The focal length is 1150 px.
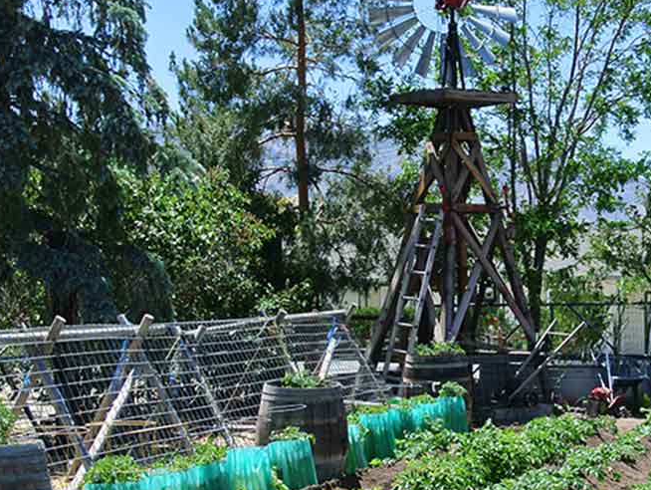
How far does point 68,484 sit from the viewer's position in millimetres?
9315

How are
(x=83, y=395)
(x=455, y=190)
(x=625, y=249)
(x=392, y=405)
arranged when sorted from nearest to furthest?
(x=83, y=395), (x=392, y=405), (x=455, y=190), (x=625, y=249)

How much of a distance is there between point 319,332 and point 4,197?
4781 mm

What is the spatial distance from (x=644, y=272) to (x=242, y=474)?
47.8ft

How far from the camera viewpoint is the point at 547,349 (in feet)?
63.0

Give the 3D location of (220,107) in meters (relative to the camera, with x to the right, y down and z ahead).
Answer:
(-2.27, -2.98, 25.03)

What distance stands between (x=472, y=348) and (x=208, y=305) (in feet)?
17.1

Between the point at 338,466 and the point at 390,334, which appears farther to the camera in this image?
the point at 390,334

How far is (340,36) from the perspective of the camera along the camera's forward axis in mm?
24747

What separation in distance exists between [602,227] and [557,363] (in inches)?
151

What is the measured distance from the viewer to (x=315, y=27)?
25.0 m

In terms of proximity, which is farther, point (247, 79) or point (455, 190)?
point (247, 79)

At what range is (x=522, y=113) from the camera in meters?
21.7

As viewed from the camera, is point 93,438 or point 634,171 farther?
point 634,171

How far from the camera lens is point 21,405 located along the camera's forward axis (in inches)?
345

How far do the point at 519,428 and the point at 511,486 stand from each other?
13.9 feet

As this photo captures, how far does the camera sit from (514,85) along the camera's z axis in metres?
21.7

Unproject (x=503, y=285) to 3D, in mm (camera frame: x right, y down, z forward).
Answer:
(2790, 634, 18062)

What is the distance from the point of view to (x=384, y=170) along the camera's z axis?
25076mm

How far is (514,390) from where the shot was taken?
57.7 ft

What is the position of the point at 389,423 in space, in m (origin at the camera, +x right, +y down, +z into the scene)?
(0.67, 1.85, 12.01)

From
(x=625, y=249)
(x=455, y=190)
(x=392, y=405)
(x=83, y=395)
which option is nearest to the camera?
(x=83, y=395)

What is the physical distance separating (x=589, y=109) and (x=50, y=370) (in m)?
14.8
